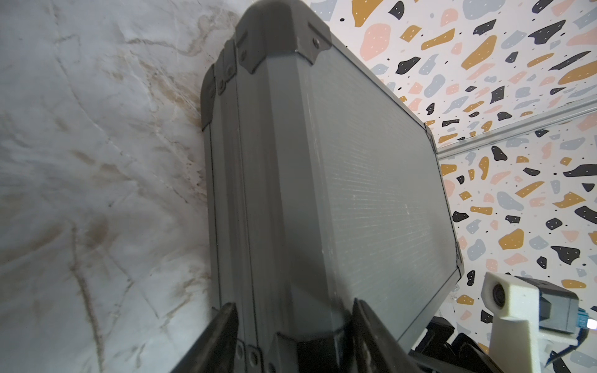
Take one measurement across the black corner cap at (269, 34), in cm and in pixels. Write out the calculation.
Real span ~ 5.7 cm
Endpoints: (235, 40), (327, 25)
Span in pixels = sqrt((327 - 235)**2 + (40 - 25)**2) = 93 px
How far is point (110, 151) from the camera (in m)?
0.125
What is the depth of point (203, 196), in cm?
15.8
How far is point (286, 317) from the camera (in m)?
0.076
